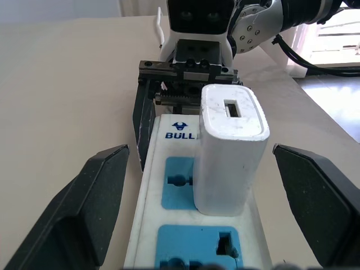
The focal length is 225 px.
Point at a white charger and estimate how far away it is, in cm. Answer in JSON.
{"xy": [227, 149], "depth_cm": 7.7}
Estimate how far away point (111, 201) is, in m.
0.08
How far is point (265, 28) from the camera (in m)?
0.25
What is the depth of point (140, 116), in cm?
15.7
